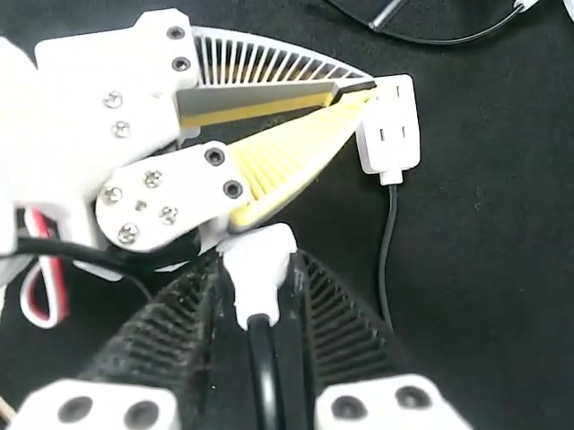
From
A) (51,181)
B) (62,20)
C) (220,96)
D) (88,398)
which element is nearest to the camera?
(88,398)

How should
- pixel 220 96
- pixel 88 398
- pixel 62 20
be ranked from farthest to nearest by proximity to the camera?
pixel 62 20 > pixel 220 96 > pixel 88 398

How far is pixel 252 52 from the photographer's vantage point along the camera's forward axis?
146 mm

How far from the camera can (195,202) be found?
11.7cm

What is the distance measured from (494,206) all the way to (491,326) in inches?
2.79

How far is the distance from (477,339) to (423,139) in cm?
12.1

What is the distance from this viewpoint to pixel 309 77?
148 mm

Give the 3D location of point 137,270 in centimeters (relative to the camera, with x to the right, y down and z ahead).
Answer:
(-4.3, 1.8, 12.2)

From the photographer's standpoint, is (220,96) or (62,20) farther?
(62,20)

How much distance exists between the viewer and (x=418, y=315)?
237 mm

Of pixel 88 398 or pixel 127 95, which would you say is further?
pixel 127 95

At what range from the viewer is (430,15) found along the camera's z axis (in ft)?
0.768

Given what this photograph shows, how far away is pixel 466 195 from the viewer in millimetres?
239

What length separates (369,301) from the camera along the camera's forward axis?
23.6 cm

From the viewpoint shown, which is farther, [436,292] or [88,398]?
[436,292]

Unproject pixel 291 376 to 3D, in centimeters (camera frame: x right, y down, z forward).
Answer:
(0.5, 9.5, 23.2)

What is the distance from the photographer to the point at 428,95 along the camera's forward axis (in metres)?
0.236

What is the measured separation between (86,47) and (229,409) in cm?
19.5

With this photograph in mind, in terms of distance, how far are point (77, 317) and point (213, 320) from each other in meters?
0.148

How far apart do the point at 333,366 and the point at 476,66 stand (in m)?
0.215

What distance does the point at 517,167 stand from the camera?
0.240 m

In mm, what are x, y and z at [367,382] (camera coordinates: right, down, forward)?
(16, 34, 79)

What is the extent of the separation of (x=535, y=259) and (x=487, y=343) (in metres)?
0.058
